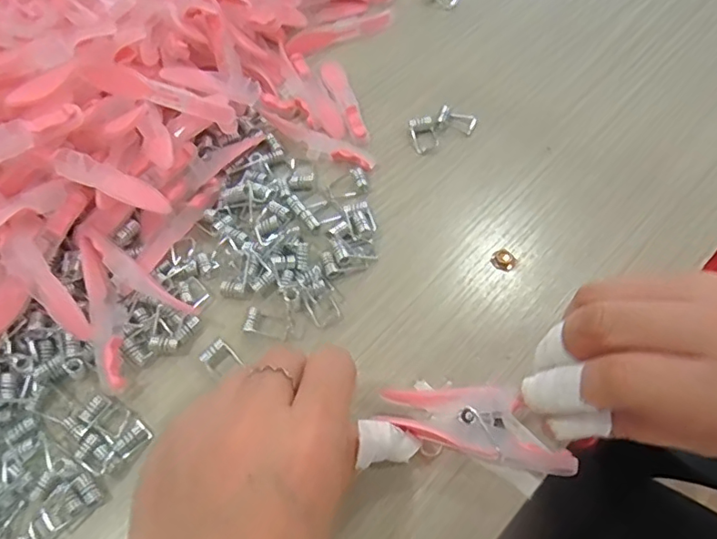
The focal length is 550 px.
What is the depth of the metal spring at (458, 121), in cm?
32.9
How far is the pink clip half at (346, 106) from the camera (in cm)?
34.3
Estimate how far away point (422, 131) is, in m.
0.322
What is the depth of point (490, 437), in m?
0.217
